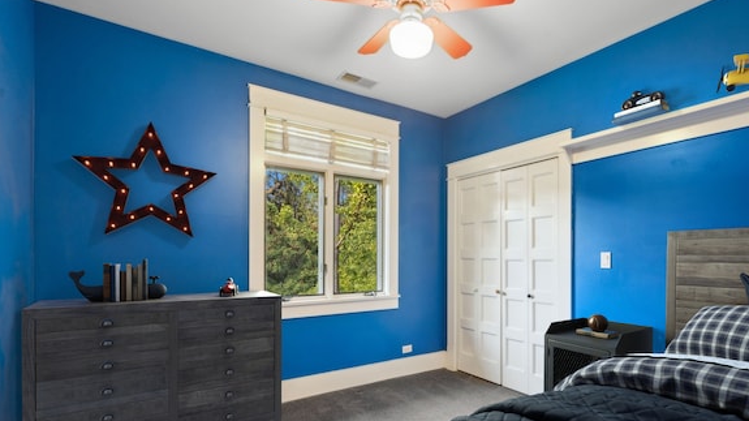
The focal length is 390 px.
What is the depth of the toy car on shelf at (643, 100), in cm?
263.1
